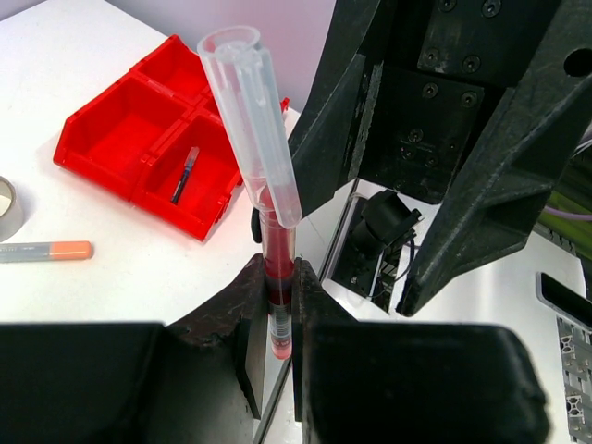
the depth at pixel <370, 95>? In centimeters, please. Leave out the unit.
14.7
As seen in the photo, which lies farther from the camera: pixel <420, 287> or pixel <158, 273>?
pixel <158, 273>
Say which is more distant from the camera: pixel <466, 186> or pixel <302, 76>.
pixel <302, 76>
